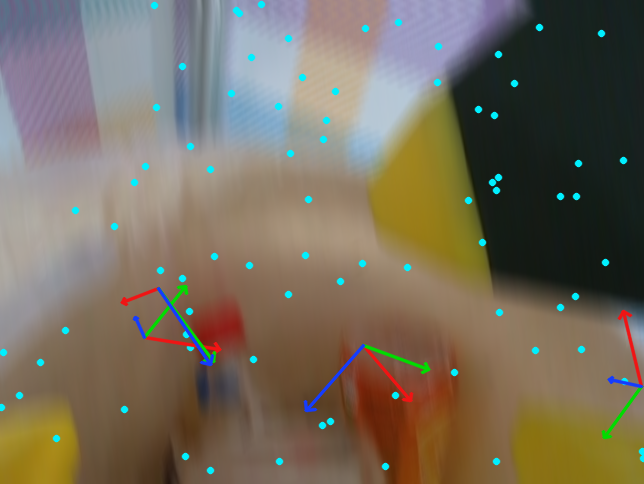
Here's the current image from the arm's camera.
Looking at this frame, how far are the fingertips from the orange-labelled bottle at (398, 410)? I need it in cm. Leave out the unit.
14.0
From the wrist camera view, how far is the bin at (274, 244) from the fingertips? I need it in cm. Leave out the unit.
16.9
